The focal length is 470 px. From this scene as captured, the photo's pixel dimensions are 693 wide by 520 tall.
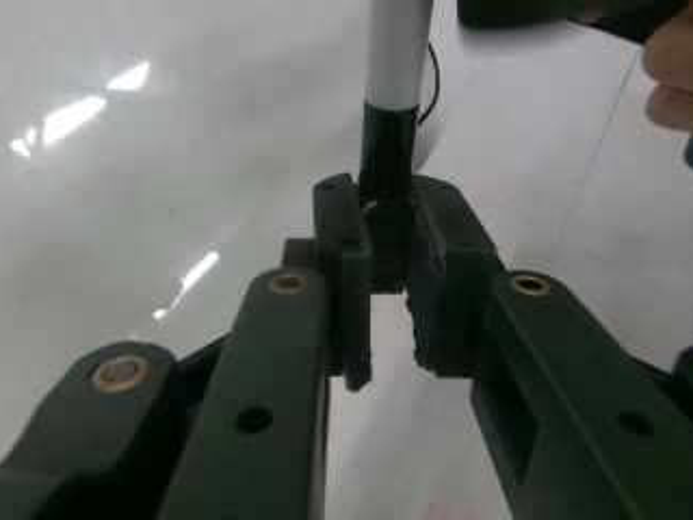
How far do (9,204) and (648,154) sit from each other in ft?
1.133

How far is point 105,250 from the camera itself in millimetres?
140

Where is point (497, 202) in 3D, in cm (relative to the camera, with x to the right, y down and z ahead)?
(8.4, -3.2, 26.3)

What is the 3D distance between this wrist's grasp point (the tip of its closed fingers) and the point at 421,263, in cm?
1.5

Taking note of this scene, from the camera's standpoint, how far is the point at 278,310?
2.82 inches

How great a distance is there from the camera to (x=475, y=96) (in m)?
0.317

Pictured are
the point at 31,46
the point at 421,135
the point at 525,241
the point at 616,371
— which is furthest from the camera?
the point at 421,135

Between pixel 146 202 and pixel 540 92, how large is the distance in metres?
0.290

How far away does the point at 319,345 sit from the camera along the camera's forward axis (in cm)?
6.4

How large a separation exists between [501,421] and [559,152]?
26.3 centimetres

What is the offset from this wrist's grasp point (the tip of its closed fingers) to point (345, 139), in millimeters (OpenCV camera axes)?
(-6, -48, 99)

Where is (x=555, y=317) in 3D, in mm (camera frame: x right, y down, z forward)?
(31, 9, 70)

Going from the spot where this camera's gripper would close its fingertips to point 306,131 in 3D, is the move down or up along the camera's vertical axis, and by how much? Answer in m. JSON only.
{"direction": "up", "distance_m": 0.048}

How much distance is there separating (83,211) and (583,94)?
0.337 metres

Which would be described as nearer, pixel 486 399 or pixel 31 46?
pixel 486 399

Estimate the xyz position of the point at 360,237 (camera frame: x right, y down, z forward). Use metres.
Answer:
(0.003, -0.004, 0.088)

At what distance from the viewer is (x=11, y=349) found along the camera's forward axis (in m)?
0.122

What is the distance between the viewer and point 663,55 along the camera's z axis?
13.3cm

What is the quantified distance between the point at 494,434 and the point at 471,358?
1.7 centimetres

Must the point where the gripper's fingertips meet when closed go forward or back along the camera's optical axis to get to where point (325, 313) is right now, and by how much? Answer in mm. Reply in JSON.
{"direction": "back", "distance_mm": 35}

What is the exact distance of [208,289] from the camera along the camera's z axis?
0.517 ft

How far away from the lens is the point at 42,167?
132 millimetres

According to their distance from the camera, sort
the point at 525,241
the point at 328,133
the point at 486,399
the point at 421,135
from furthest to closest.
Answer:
1. the point at 421,135
2. the point at 525,241
3. the point at 328,133
4. the point at 486,399

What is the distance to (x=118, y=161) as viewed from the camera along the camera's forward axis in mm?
145

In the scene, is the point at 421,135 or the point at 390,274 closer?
the point at 390,274

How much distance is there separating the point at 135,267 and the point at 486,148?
0.724 ft
